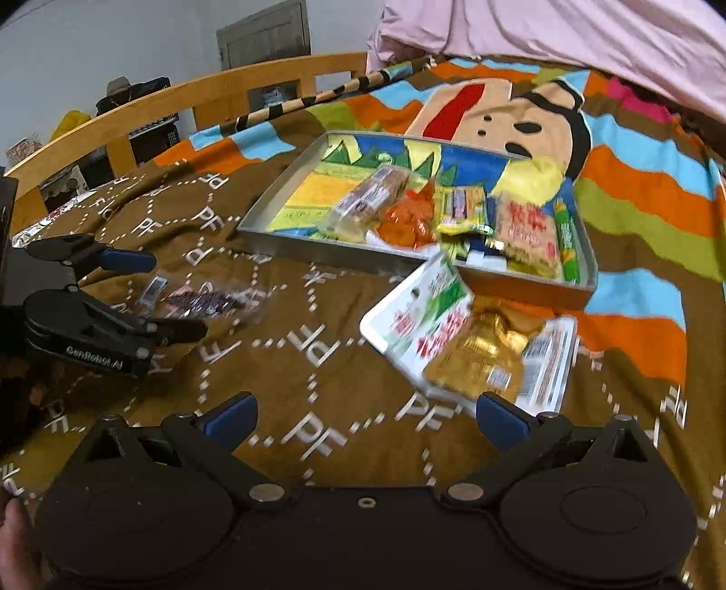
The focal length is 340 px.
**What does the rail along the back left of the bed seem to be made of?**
wood

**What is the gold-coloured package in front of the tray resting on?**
a white and green packet

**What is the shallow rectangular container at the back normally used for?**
holding or carrying items

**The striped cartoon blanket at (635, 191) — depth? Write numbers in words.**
three hundred thirty-two millimetres

